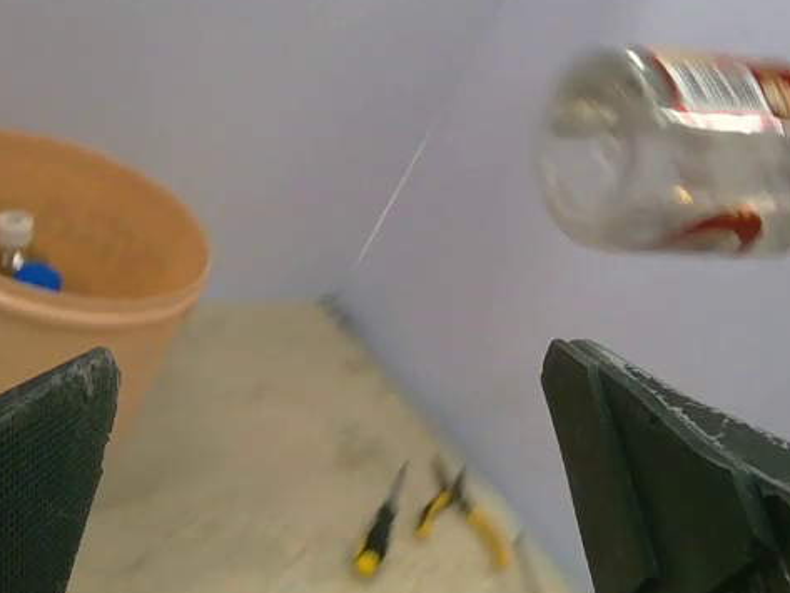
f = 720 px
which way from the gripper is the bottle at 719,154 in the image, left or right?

right

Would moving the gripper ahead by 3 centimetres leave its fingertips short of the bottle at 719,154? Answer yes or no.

yes

